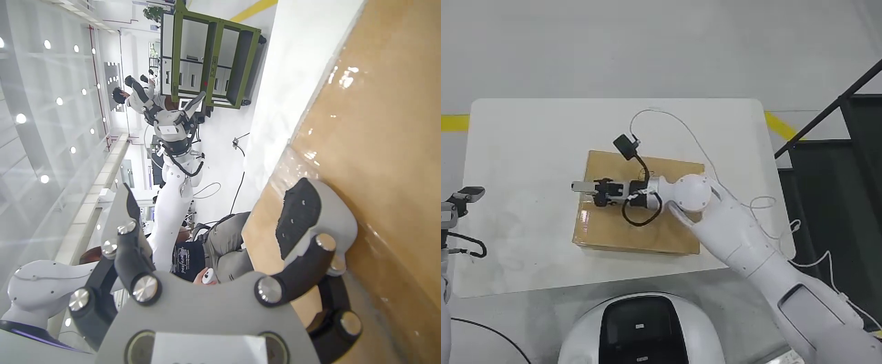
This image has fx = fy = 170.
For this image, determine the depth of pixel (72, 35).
Roughly 15 feet.
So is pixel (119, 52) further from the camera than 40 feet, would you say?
Nope
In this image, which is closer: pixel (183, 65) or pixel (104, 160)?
Pixel (183, 65) is nearer the lens.
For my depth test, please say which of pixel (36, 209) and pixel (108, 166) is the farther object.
Pixel (108, 166) is farther.
